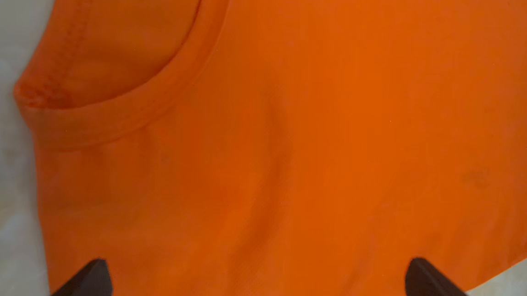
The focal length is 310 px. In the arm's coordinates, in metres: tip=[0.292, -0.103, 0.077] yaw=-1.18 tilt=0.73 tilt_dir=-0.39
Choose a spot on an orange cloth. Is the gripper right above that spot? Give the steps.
Orange cloth: pixel (284, 93)
Spot straight below the gripper: (188, 216)
Error right in the picture ~ 0.056 m
Error up in the picture ~ 0.058 m
Picture right, in the arm's axes = (cos(yaw), sin(yaw)) = (cos(-1.18), sin(-1.18)) = (0.381, -0.925)
Picture up, in the arm's axes = (-sin(yaw), cos(yaw)) = (0.925, 0.381)
Move = error right * picture right + error up * picture up = 0.056 * (0.381, -0.925) + 0.058 * (0.925, 0.381) = (0.075, -0.030) m
New position = tip + move = (0.292, -0.103) + (0.075, -0.030) = (0.367, -0.133) m
Length of the move = sqrt(0.075**2 + (-0.030)**2) = 0.081 m
Lined up (within 0.02 m)? 0.081 >= 0.02, so no
